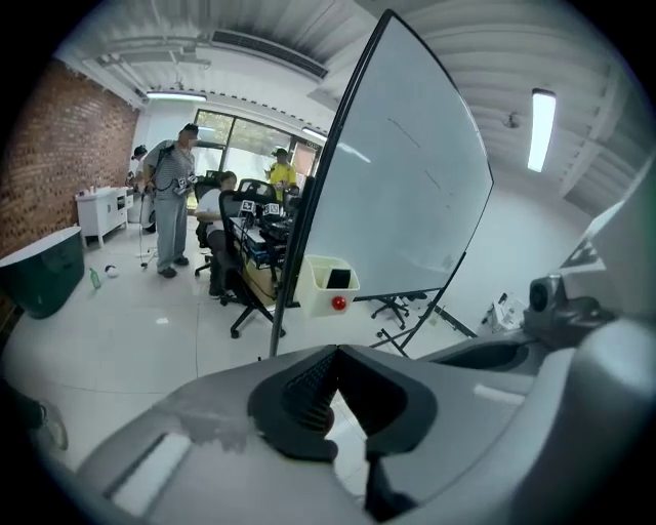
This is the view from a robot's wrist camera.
viewer distance to the spot at (212, 232) (mm):
1181
sensor-to-spot at (315, 259) distance (mm):
399
the spot at (305, 188) depth from viewpoint (mm):
306
the spot at (330, 319) camera range (mm):
1714
